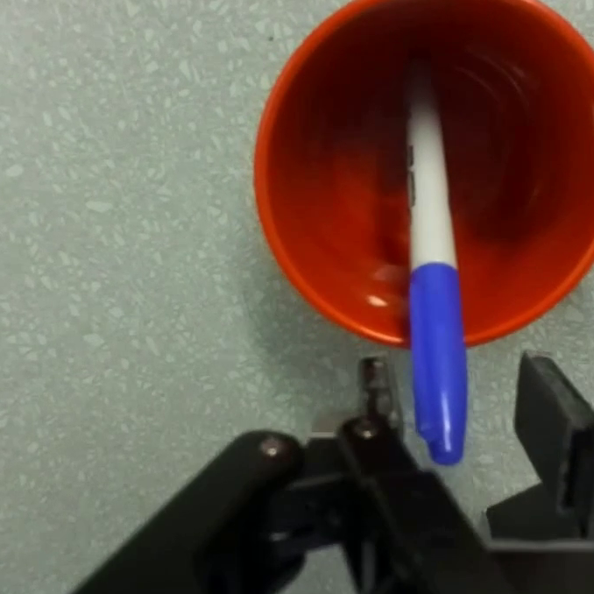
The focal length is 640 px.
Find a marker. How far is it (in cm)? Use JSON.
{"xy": [440, 378], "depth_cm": 15.2}
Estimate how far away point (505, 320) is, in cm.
16.5
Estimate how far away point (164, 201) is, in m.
0.256
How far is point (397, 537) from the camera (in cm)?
8.9
